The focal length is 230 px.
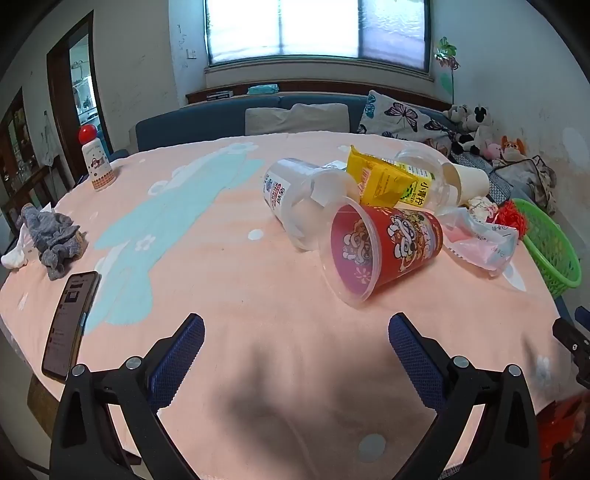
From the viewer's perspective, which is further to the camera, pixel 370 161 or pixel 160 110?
pixel 160 110

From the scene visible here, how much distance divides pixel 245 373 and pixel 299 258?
131mm

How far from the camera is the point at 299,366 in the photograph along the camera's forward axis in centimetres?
16.1

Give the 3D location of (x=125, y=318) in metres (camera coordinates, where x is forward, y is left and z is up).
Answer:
(0.188, 0.183, -0.072)

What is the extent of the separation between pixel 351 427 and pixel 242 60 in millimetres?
2288

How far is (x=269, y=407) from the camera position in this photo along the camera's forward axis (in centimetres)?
13.8

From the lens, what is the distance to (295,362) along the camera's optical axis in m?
0.164

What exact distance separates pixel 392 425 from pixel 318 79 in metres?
1.872

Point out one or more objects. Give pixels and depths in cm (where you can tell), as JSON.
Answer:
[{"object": "grey cloth", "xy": [55, 236]}, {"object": "phone", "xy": [70, 325]}, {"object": "clear bottle", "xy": [428, 163]}, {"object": "crumpled plastic bag", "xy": [483, 240], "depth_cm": 21.0}, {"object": "clear cup", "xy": [299, 196]}, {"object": "yellow wrapper", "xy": [384, 181], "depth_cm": 21.3}]

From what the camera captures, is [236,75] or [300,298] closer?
[300,298]

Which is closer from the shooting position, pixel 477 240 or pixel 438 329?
pixel 438 329

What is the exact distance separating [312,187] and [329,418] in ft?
0.649

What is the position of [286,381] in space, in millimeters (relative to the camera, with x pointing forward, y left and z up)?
(153, 6, -99)

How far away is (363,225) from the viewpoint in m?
0.180

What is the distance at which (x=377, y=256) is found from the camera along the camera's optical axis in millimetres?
157

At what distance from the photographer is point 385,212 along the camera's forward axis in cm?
17.8

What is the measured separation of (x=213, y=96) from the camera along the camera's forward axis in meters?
1.225

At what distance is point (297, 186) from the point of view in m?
0.207
